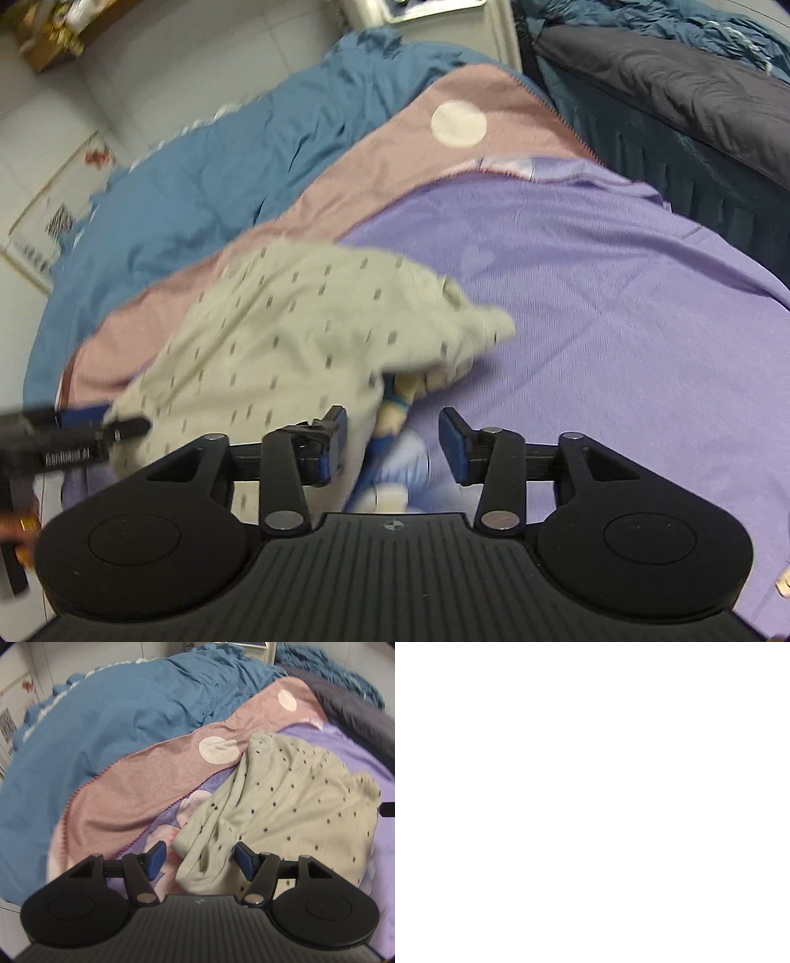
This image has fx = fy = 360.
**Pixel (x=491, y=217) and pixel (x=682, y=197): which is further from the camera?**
pixel (x=682, y=197)

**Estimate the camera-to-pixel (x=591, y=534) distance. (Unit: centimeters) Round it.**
5 centimeters

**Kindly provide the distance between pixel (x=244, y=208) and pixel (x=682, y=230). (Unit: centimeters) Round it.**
51 centimeters

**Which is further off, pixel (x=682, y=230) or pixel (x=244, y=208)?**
pixel (x=244, y=208)

